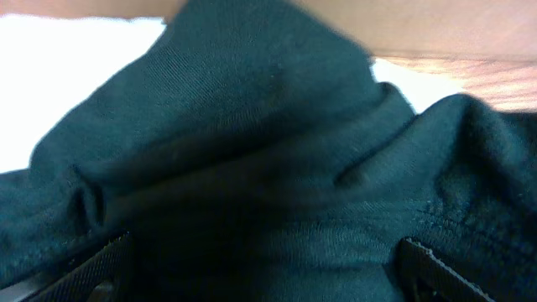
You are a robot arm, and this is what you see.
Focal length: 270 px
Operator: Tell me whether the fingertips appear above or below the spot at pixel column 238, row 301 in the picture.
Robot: Above
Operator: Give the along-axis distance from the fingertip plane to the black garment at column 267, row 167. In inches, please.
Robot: 0.6
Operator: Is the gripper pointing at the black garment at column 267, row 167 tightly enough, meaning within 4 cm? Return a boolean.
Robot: True
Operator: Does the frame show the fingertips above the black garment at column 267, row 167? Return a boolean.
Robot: False
